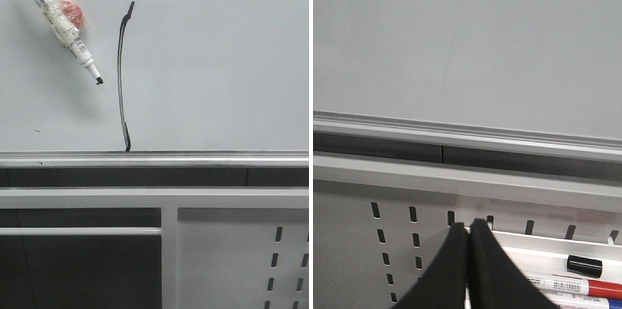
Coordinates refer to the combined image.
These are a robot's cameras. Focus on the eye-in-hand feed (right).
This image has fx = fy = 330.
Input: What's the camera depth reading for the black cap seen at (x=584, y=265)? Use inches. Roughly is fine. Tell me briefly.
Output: Roughly 13 inches.
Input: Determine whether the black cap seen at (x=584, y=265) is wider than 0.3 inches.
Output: yes
